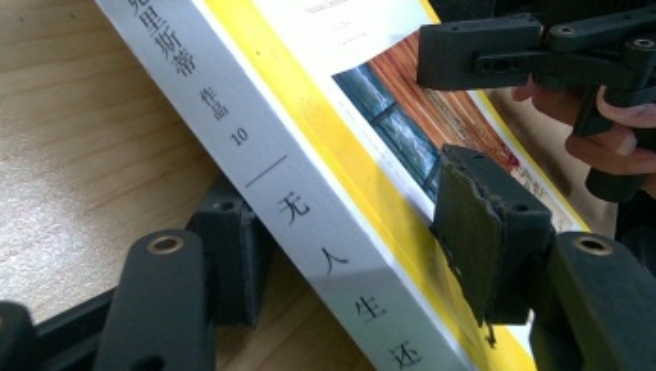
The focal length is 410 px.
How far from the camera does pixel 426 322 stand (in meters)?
0.08

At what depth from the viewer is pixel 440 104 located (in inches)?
6.29

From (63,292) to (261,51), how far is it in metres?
0.06

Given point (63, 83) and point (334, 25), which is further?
point (334, 25)

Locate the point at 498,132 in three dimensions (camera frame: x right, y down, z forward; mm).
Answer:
(76, -24, 182)

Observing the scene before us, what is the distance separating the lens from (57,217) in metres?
0.08

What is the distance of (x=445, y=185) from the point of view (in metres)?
0.09

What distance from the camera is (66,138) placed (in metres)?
0.09

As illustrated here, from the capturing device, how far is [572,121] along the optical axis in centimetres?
19.6

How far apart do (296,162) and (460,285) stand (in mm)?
46

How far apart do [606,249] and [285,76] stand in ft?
0.24

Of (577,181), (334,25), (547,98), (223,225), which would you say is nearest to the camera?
(223,225)

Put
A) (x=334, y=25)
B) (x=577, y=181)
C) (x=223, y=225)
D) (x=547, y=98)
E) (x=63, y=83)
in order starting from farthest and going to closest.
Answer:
1. (x=577, y=181)
2. (x=547, y=98)
3. (x=334, y=25)
4. (x=63, y=83)
5. (x=223, y=225)

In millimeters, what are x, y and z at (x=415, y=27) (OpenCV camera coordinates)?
(36, -66, 169)

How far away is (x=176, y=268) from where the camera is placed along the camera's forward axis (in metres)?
0.06

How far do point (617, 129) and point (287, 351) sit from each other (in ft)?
0.59

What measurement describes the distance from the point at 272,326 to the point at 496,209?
0.06 meters

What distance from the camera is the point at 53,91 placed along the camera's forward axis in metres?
0.09

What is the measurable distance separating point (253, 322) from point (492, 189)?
53 mm

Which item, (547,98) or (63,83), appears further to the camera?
(547,98)

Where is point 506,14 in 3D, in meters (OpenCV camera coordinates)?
(0.084, -0.081, 0.191)

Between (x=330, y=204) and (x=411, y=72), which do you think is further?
(x=411, y=72)

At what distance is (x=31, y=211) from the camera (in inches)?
3.14
